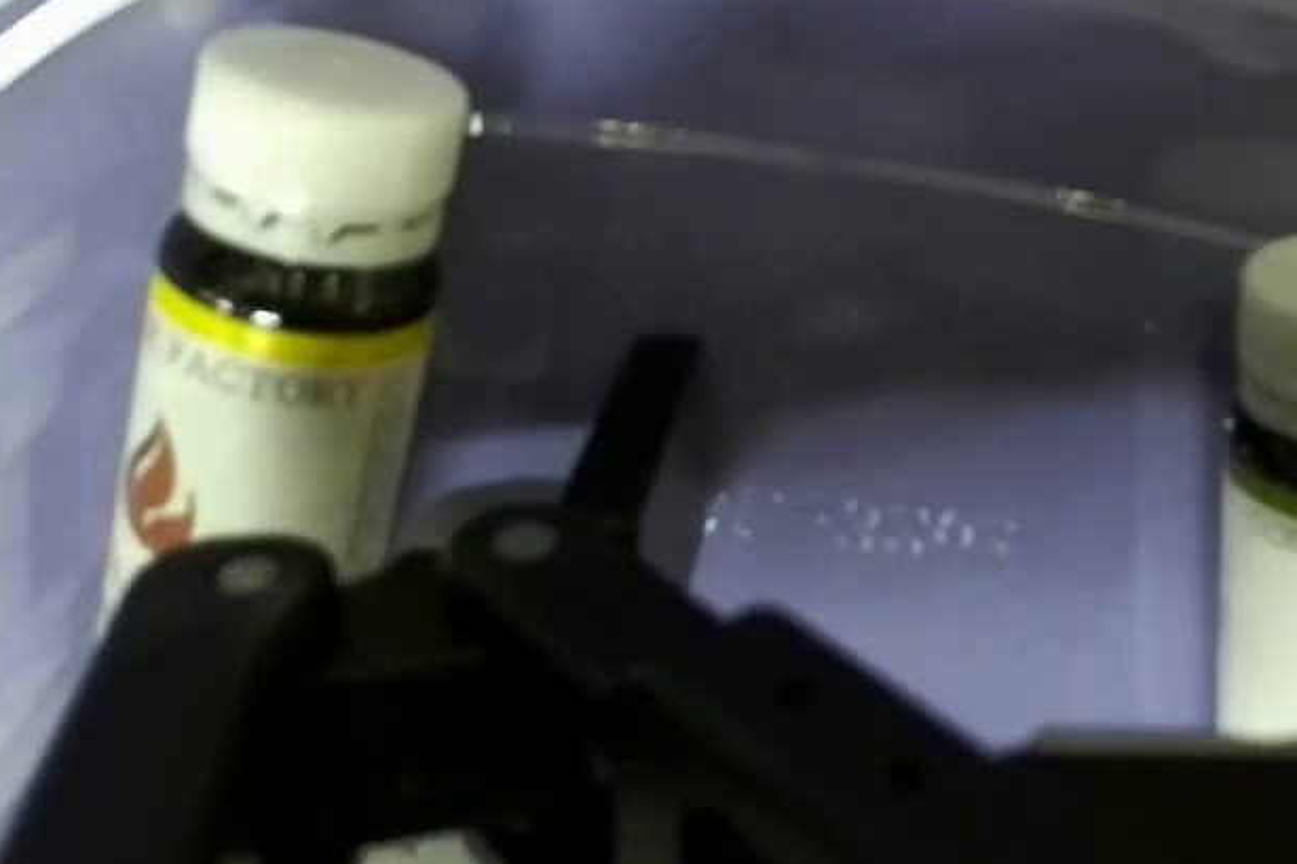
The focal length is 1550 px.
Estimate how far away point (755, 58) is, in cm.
14.8
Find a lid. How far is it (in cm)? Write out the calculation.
Position in the image: (326, 113)
Edges: (189, 122), (452, 175)
Apparent size = sqrt((452 - 189)^2 + (175 - 122)^2) = 268 px
Real size: about 2.1 cm
Distance = focal length * real size / apparent size = 1550 * 2.1 / 268 = 12.1 cm
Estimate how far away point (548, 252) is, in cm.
15.2
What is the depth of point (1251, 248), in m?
0.164
